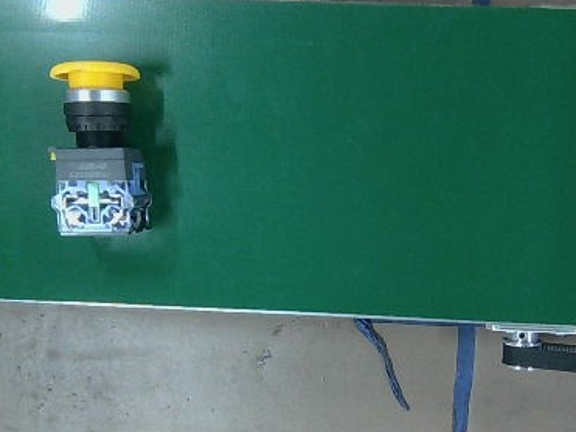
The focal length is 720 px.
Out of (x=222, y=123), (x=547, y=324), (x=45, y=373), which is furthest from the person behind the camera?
(x=45, y=373)

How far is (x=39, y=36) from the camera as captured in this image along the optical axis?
0.371 meters

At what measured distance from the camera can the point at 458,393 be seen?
411 millimetres

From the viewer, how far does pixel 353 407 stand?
1.375 ft

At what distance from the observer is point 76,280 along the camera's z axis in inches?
14.50

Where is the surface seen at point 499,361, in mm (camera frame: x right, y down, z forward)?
(123, 84, 408)

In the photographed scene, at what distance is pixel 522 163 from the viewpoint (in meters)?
0.338

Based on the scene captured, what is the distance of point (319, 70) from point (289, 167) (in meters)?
0.048

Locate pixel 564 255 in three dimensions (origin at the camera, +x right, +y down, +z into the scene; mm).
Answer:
(132, 19, 335)

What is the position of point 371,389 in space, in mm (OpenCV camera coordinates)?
(49, 102, 418)

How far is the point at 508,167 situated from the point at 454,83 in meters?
0.048

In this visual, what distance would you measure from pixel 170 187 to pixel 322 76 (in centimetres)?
9.2

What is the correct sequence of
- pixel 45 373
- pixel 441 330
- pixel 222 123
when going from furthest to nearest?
pixel 45 373, pixel 441 330, pixel 222 123

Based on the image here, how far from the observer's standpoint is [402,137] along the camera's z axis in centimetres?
34.7

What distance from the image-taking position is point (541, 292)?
33.6cm

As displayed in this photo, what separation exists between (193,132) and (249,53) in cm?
4.7

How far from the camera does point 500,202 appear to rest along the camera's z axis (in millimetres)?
340

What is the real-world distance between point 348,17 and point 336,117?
4.7cm

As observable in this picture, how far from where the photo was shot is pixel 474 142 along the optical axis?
0.342m

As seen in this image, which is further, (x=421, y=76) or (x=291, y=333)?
(x=291, y=333)

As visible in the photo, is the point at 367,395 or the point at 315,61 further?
the point at 367,395

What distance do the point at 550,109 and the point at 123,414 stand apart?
29.7 cm

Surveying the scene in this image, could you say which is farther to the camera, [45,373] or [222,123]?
[45,373]
